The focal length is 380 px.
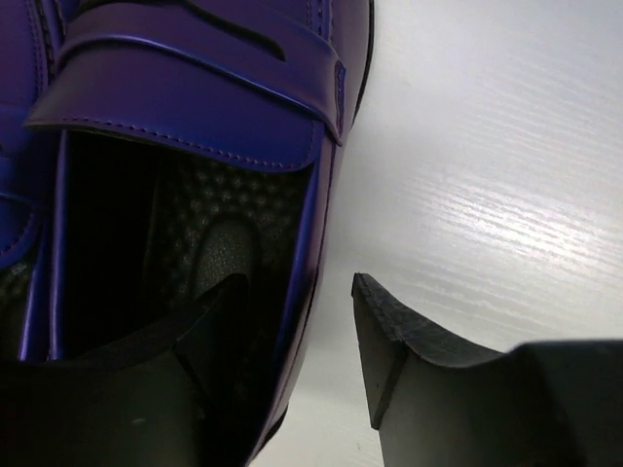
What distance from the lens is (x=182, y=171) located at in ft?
0.516

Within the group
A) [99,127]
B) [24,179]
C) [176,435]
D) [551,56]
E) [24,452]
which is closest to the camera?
[24,452]

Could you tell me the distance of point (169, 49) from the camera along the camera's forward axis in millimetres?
103

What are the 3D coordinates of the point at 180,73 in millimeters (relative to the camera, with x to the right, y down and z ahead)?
(-37, -45, 103)

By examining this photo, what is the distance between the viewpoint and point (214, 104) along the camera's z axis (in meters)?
0.105

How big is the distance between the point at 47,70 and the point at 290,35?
8.9 centimetres

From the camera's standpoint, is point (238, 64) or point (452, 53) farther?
point (452, 53)

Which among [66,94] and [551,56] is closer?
[66,94]

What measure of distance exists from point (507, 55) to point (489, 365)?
0.181 m

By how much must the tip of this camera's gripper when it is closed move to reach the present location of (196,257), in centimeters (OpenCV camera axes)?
(-4.5, -0.8, 1.4)

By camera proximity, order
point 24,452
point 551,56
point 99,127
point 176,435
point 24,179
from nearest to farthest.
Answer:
1. point 24,452
2. point 176,435
3. point 99,127
4. point 24,179
5. point 551,56

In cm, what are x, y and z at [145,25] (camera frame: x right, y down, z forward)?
(-4.6, -5.9, 10.4)

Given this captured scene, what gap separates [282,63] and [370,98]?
0.074 meters

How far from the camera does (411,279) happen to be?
0.633 ft

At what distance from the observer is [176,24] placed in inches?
4.16

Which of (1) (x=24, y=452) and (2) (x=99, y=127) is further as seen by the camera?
(2) (x=99, y=127)

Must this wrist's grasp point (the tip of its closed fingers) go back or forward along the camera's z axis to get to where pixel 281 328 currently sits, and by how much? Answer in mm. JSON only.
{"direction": "back", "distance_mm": 34}

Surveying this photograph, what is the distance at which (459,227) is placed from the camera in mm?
187

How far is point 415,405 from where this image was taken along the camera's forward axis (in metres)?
0.051

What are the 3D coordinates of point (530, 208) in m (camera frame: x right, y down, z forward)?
(0.105, -0.015, 0.183)

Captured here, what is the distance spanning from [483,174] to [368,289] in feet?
0.332

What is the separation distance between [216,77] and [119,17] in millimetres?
31

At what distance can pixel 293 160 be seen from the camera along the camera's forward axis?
0.114m

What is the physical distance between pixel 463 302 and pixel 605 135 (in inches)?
4.00

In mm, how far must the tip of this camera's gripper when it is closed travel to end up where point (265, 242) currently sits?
22

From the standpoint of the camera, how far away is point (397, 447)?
0.235ft

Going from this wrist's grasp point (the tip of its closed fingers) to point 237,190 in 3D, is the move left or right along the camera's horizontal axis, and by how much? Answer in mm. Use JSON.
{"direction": "left", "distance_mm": 26}
